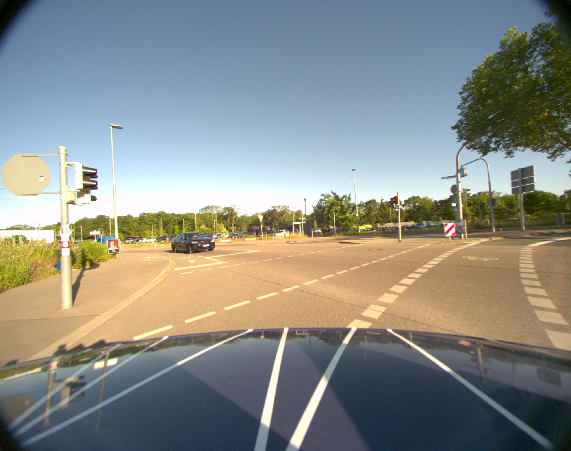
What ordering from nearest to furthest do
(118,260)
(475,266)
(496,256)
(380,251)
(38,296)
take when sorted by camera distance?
(38,296) < (475,266) < (496,256) < (380,251) < (118,260)

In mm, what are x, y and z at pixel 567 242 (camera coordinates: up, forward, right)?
(-735, 10153, 14233)

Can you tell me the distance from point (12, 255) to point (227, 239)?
2394cm

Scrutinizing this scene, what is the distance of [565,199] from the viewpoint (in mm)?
30296

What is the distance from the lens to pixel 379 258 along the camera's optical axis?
8850 mm

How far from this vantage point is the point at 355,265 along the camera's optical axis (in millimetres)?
7659

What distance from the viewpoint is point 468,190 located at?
12.5m

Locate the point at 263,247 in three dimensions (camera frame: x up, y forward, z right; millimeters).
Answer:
(-1784, 18049, -2046)

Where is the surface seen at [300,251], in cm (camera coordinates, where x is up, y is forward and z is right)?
(-152, 1299, 89)

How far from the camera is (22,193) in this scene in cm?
415

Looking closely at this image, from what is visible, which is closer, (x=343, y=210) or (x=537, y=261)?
(x=537, y=261)

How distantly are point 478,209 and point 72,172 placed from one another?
153 ft

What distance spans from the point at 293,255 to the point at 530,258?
9241 millimetres

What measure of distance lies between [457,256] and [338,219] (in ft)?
73.6

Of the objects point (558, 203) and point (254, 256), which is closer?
point (254, 256)

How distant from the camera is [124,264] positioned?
35.1 ft

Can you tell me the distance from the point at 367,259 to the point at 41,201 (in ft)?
32.4

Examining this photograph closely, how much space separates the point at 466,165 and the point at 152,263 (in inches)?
1023

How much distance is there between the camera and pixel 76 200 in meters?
4.44

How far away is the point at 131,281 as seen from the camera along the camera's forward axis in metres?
6.71

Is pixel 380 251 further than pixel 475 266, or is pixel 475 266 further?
pixel 380 251

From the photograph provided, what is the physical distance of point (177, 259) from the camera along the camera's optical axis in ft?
43.0

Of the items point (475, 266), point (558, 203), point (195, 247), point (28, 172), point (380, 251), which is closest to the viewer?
point (28, 172)
